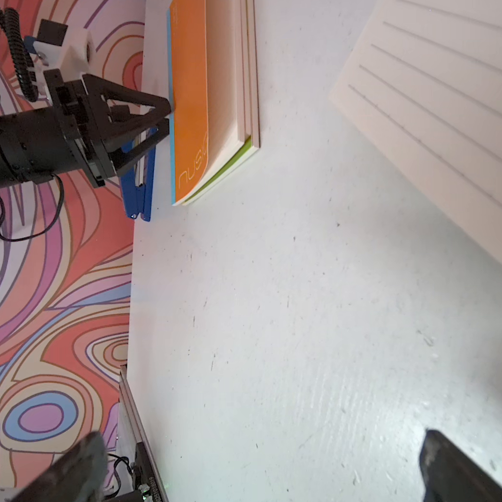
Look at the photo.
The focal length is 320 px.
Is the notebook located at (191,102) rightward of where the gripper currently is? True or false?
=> False
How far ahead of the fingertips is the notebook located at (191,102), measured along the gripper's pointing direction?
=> Approximately 0.281 meters.
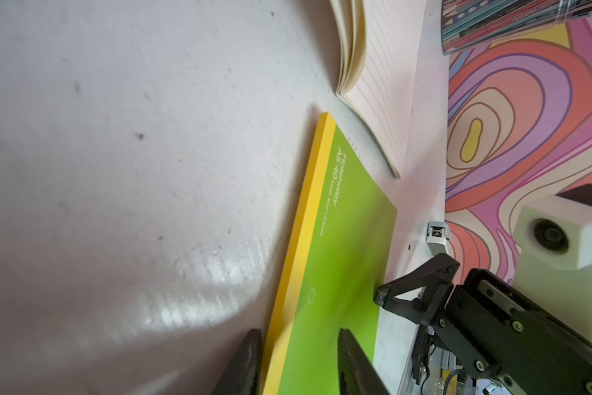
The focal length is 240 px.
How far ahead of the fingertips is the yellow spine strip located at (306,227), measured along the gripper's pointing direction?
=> Approximately 0.032 meters.
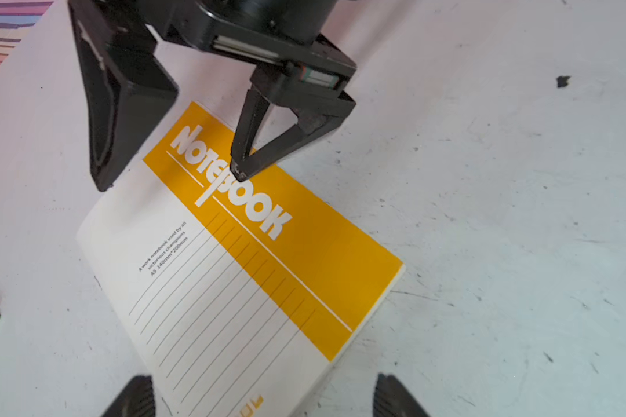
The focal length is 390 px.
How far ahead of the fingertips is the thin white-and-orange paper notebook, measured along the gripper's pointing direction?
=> Approximately 0.113 meters.
